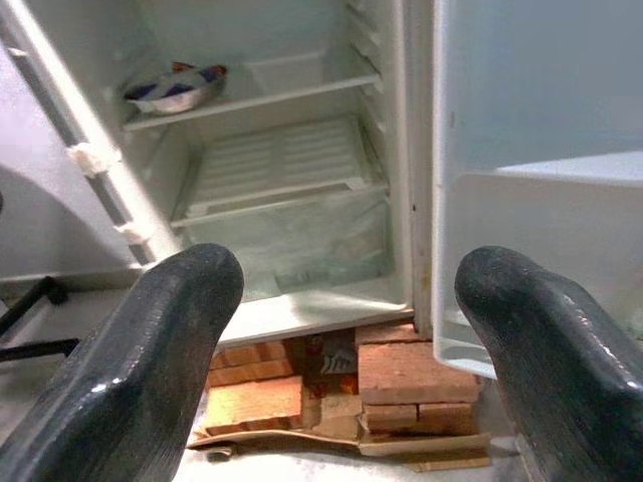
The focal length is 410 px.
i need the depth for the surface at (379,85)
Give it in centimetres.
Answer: Looks like 59.6 centimetres.
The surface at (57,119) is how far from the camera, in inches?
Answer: That's 19.4 inches.
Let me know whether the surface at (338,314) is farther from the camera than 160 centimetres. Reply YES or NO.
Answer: NO.
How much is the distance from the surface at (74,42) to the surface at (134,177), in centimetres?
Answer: Straight line: 18.4 centimetres.
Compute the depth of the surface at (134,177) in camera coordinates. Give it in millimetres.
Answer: The surface at (134,177) sits about 605 millimetres away.
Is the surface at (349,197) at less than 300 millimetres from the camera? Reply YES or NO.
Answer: NO.
